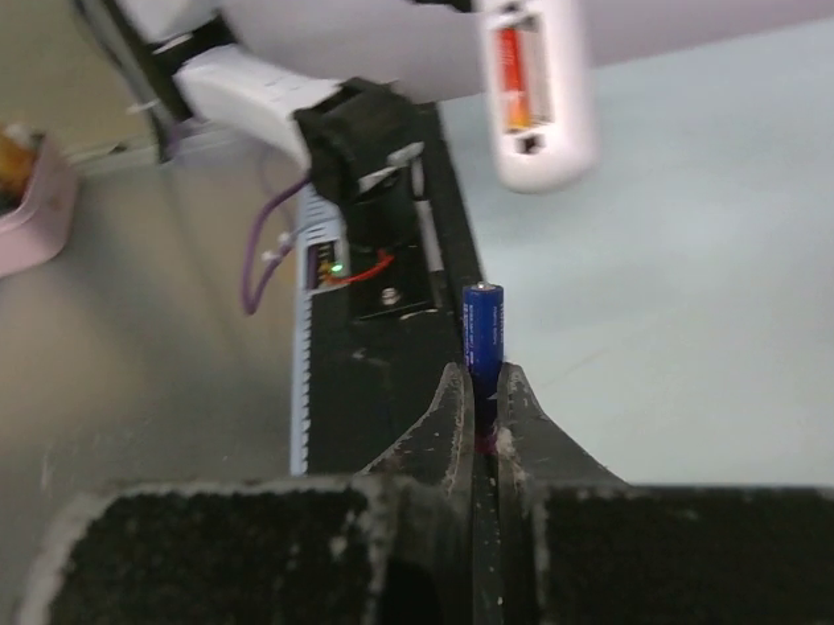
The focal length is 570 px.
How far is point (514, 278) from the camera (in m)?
0.473
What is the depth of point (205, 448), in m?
0.403
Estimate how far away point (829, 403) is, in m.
0.360
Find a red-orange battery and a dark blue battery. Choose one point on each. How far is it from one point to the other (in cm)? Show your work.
Red-orange battery: pixel (516, 95), depth ≈ 23.2 cm
Dark blue battery: pixel (484, 294), depth ≈ 13.1 cm
Offset across the image ≈ 8.5 cm
Depth offset = 23.2 − 13.1 = 10.1 cm
Distance = √(offset across the image² + depth offset²) = √(8.5² + 10.1²) = 13.2 cm
